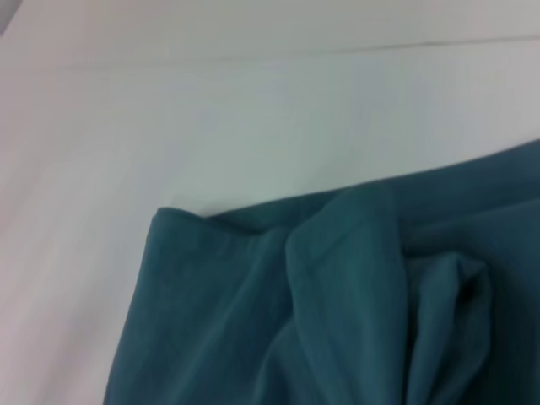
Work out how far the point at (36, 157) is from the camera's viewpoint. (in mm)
~508 mm

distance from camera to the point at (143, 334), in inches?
~12.6 in

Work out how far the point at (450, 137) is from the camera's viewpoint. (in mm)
~298 mm

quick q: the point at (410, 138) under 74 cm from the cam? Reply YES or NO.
YES

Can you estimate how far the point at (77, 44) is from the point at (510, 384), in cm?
~54.9 cm

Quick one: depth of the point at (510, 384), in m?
~0.223 m

